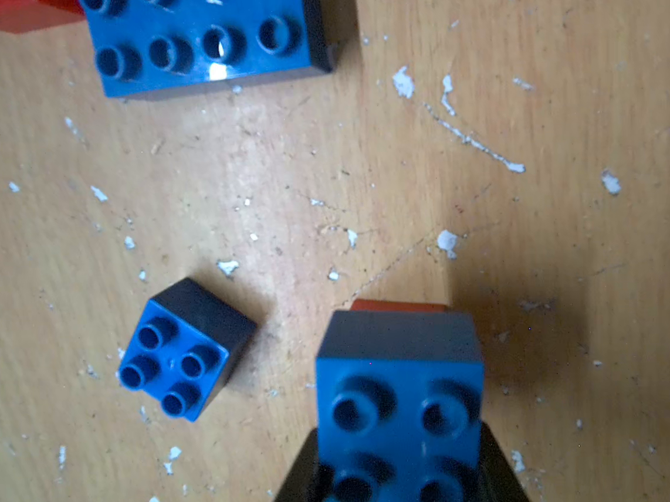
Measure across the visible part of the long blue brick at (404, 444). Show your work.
Physical span: about 3.1 cm
Edges: (318, 444), (479, 444)
Span in the image = 479 - 318 = 161 px
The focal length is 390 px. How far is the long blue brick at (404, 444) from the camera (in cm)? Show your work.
Depth = focal length * physical span / span in the image = 390 * 3.1 / 161 = 7.5 cm
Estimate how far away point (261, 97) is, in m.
0.128
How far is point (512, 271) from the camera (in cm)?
12.9
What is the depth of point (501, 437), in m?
0.143
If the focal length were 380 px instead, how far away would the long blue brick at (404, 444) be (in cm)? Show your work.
Depth = focal length * physical span / span in the image = 380 * 3.1 / 161 = 7.3 cm
